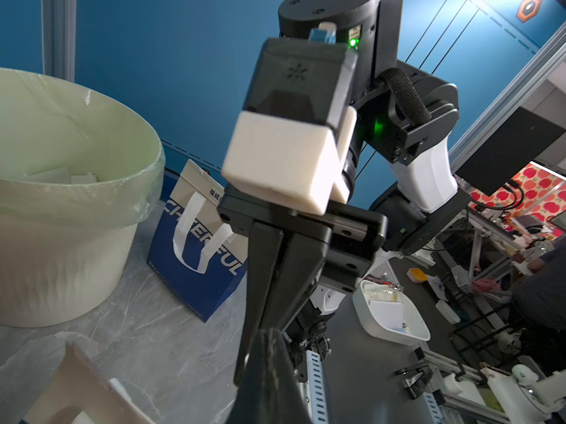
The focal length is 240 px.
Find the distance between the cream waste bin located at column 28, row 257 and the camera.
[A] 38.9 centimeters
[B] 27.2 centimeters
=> [B]
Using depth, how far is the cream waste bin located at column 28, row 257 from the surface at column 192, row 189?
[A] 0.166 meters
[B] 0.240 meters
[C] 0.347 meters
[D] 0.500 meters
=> [B]
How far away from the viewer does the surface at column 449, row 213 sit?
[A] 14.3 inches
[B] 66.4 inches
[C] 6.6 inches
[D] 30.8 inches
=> [A]
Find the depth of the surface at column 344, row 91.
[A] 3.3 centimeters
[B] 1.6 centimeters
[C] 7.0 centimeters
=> [C]
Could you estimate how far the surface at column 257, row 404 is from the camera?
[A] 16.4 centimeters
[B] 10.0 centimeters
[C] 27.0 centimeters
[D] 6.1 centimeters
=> [D]
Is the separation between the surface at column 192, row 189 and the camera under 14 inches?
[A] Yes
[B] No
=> [B]
